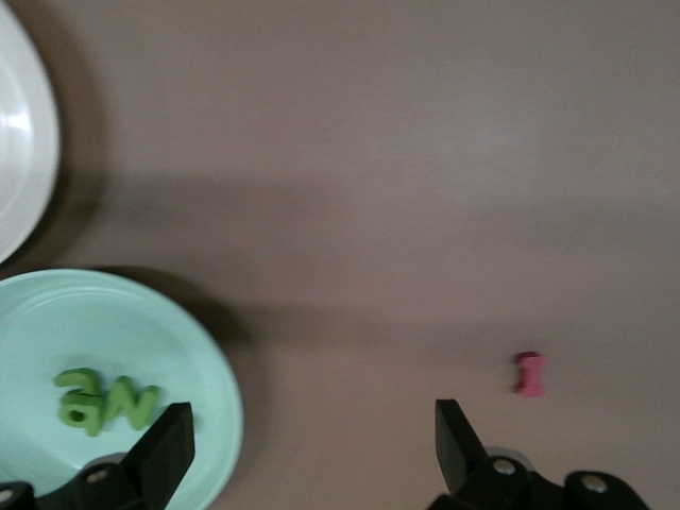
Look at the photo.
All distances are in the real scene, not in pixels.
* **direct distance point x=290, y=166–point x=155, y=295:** 114 mm
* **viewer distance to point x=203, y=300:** 277 mm
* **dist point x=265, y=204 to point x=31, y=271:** 159 mm
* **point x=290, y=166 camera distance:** 262 mm
